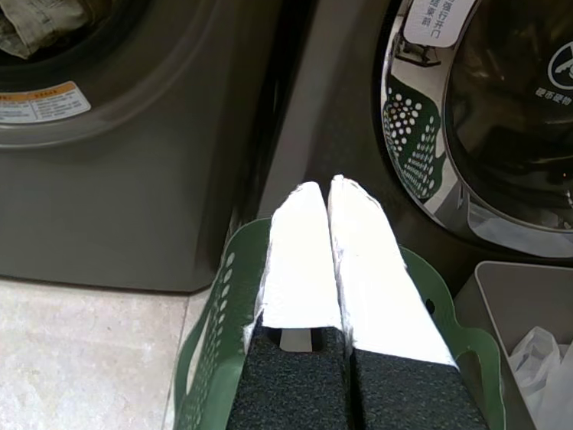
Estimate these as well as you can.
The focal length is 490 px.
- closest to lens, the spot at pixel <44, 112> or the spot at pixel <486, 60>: the spot at pixel <486, 60>
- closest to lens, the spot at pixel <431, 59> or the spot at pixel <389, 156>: the spot at pixel <431, 59>
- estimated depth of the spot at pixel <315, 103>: 0.565 m
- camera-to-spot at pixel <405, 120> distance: 0.543 m
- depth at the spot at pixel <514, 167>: 0.597 m
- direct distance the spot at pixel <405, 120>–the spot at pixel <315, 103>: 0.103 m
